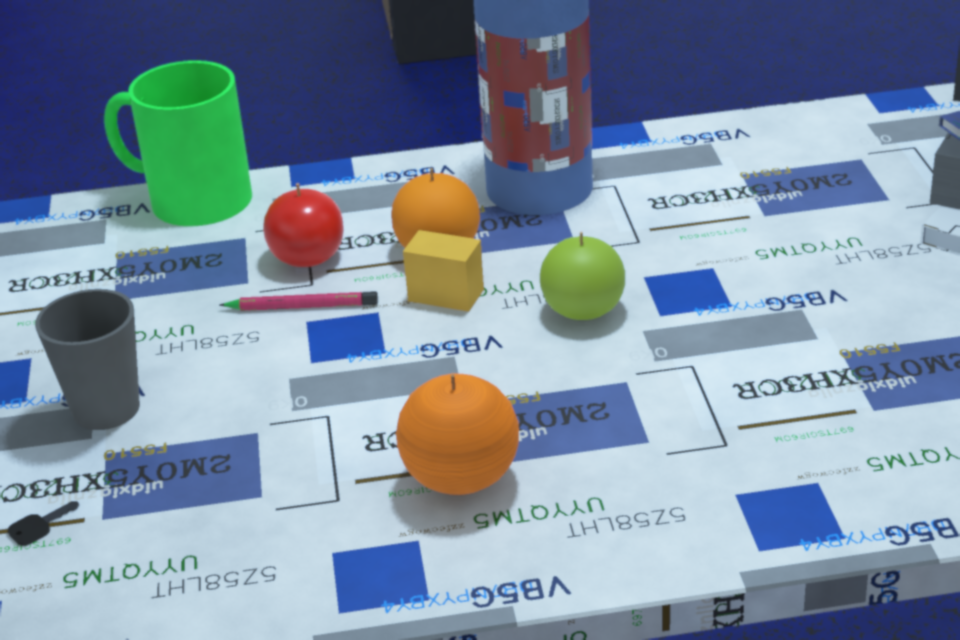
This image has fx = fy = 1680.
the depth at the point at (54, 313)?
It's roughly 1.14 meters from the lens.

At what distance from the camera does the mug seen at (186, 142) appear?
Depth: 1.32 meters.

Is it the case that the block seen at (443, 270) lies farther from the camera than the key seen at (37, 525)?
yep

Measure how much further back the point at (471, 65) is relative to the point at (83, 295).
The gap is 2.06 meters.

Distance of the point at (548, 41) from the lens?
That's 1.27 meters.

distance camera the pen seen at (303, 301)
Roughly 1.25 meters from the viewpoint.

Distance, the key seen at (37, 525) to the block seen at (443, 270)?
Straight line: 0.34 meters.

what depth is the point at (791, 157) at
Around 1.40 meters.

